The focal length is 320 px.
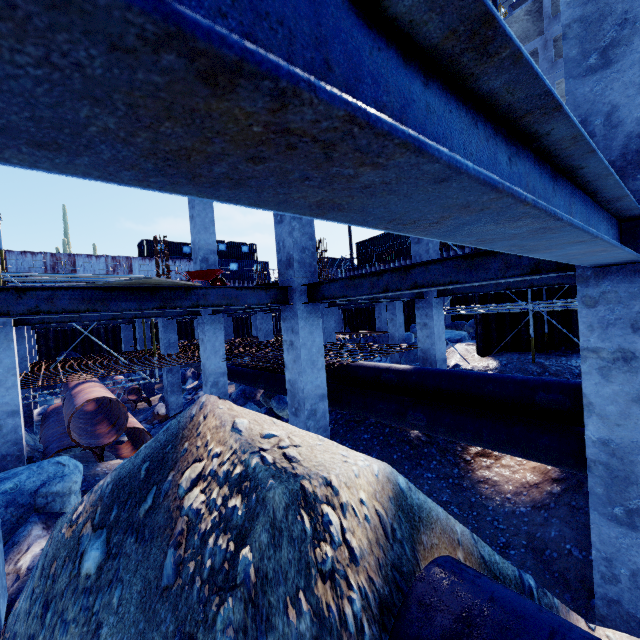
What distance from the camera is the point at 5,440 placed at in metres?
7.18

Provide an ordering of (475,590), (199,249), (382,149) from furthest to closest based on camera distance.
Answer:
(199,249) > (475,590) > (382,149)

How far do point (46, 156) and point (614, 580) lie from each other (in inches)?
186

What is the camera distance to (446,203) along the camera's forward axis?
2.33ft

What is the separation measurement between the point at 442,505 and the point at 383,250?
2355 cm

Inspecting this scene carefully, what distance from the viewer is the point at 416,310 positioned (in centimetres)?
1000

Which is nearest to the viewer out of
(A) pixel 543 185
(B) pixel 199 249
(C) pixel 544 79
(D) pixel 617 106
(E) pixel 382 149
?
(E) pixel 382 149

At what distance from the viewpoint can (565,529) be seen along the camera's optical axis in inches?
207

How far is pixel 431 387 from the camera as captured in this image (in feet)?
22.4

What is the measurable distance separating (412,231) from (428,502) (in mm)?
2335

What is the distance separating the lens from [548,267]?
11.1 feet

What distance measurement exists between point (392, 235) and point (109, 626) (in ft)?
89.6

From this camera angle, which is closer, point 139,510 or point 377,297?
point 139,510

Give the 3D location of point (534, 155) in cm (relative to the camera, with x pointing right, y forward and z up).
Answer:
(85, 127, 65)

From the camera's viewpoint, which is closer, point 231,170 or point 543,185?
point 231,170

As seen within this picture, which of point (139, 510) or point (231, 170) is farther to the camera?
point (139, 510)

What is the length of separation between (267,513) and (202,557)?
1.65 ft

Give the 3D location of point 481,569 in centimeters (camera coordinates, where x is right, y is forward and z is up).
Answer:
(120, 238, -186)

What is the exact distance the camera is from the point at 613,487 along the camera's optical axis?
9.47 feet

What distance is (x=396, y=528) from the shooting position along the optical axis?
2.28 meters

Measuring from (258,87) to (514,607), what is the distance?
242 centimetres

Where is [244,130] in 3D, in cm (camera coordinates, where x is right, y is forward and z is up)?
(-9, 38, 22)

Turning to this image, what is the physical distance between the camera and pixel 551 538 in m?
5.28
